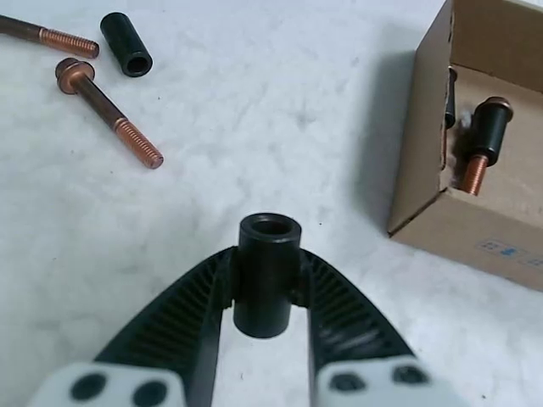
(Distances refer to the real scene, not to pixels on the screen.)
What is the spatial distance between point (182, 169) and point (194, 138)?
2.0 cm

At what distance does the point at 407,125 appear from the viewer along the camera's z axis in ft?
0.74

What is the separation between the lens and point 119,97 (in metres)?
0.22

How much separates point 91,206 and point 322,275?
125 millimetres

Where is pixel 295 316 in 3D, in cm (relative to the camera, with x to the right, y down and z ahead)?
(1.3, 5.3, 17.2)

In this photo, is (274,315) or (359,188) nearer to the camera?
(274,315)

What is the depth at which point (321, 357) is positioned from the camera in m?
0.08

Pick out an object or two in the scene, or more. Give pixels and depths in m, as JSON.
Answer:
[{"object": "sleeve", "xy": [269, 288], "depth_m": 0.122}]

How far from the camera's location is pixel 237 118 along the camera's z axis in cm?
21.9

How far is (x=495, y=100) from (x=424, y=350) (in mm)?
150

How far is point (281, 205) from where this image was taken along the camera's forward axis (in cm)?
19.6

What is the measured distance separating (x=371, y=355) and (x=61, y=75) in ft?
0.65

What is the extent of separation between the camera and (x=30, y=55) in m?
0.23

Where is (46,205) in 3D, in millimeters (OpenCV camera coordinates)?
(-105, 4, 184)

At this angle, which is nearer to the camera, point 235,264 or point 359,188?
point 235,264

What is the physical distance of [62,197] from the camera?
0.19 metres

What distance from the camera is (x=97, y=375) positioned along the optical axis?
7.6 centimetres

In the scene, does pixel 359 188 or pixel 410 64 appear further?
pixel 410 64
